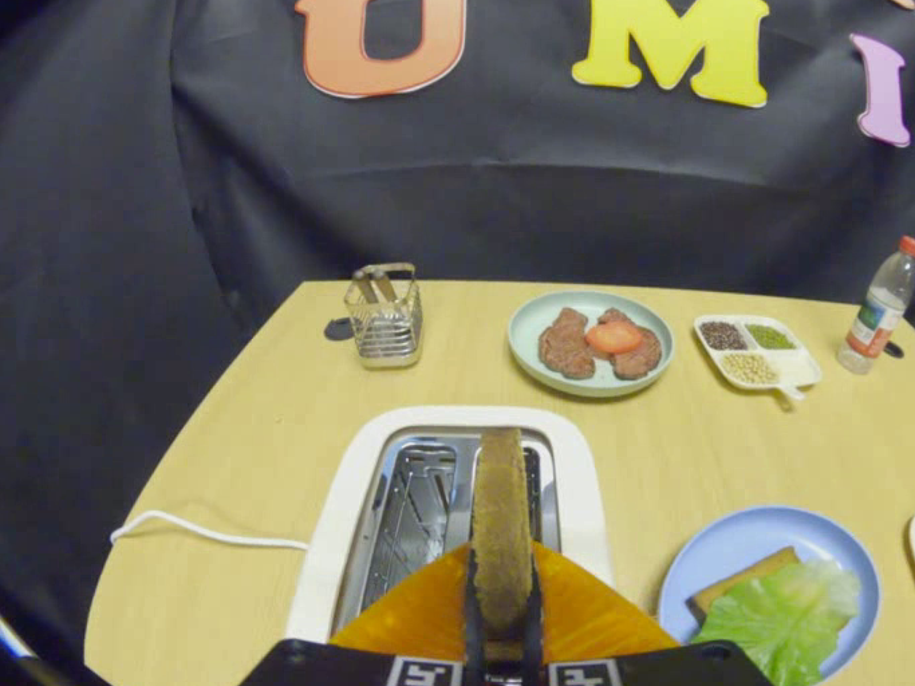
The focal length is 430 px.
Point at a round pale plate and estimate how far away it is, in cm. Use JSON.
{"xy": [590, 300], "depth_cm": 58.7}
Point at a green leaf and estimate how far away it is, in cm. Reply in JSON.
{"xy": [785, 612], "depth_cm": 21.8}
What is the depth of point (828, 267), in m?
0.753
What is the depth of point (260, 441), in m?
0.377
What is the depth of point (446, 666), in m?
0.062
